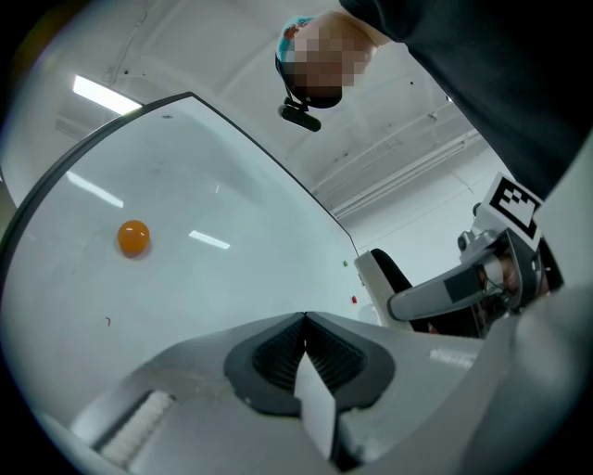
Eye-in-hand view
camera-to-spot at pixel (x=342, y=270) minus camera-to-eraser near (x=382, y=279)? ~396 millimetres
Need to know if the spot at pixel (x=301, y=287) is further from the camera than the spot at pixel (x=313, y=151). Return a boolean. false
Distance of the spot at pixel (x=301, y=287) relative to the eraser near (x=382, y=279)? ~167 millimetres
